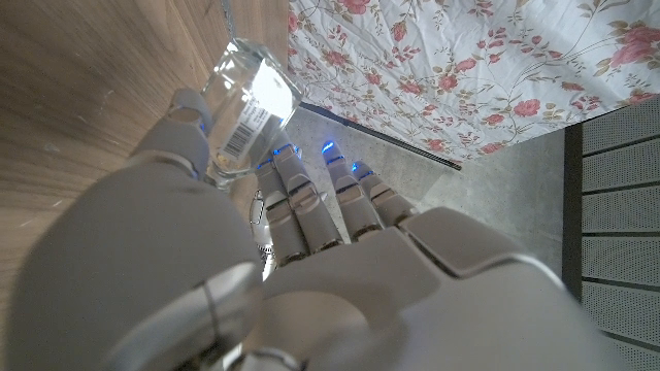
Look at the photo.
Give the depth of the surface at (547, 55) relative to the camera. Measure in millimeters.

478

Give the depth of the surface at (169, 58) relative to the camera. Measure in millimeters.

206

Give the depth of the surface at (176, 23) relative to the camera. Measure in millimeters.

203

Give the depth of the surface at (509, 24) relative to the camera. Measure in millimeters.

448

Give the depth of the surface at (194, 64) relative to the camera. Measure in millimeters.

246

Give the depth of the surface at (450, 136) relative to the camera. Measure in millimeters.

869

